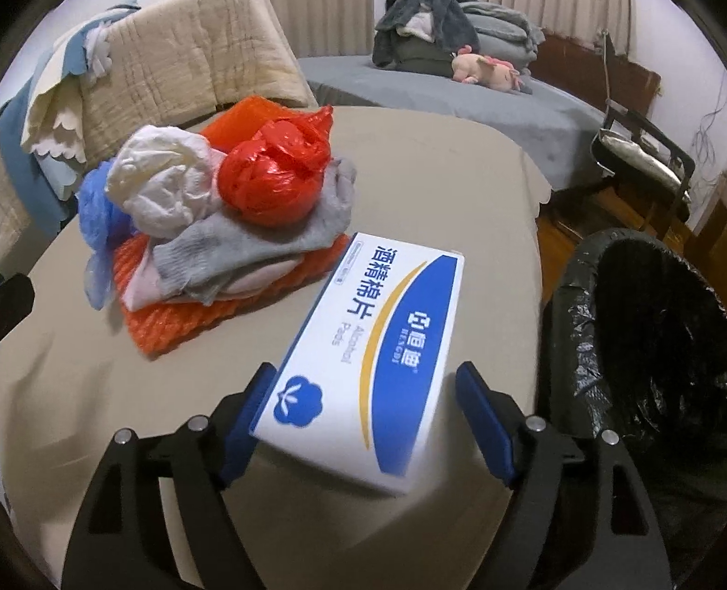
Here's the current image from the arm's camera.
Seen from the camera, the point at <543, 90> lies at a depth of 115 centimetres.
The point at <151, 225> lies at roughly 10 centimetres from the camera.
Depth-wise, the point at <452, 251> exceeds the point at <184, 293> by 6 centimetres.
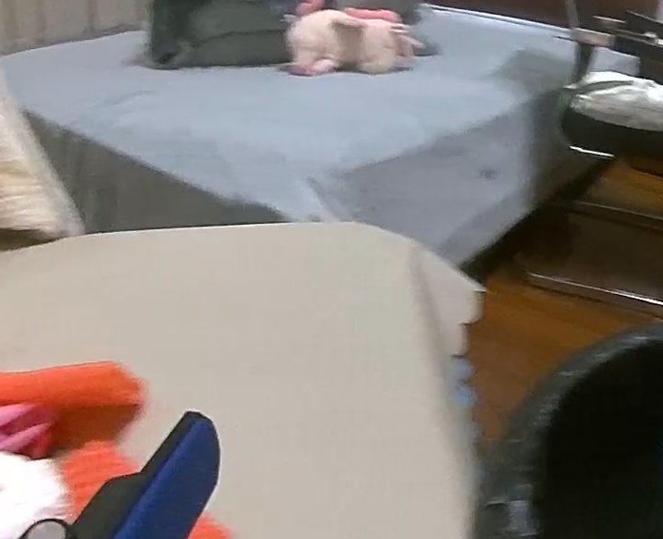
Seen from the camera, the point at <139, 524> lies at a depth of 8 centimetres.
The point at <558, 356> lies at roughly 110 centimetres from the camera.
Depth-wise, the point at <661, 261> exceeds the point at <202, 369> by 101 centimetres.
